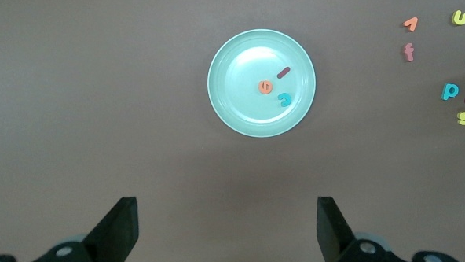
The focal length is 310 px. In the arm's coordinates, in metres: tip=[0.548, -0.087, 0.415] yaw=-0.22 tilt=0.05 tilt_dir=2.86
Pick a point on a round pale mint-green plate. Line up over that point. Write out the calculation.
Round pale mint-green plate: at (253, 57)
Going straight down, the gripper lands at: (252, 102)
Error right in the picture ~ 0.003 m
Error up in the picture ~ 0.084 m
Picture right, in the arm's axes = (cos(yaw), sin(yaw)) = (cos(-0.22), sin(-0.22)) = (0.976, -0.218)
Picture up, in the arm's axes = (-sin(yaw), cos(yaw)) = (0.218, 0.976)
Move = error right * picture right + error up * picture up = 0.003 * (0.976, -0.218) + 0.084 * (0.218, 0.976) = (0.021, 0.081) m
Goal = tip + move = (0.548, -0.087) + (0.021, 0.081) = (0.569, -0.006) m
Length of the move = sqrt(0.021**2 + 0.081**2) = 0.084 m
Lined up before moving (within 0.02 m)? 0.084 >= 0.02, so no
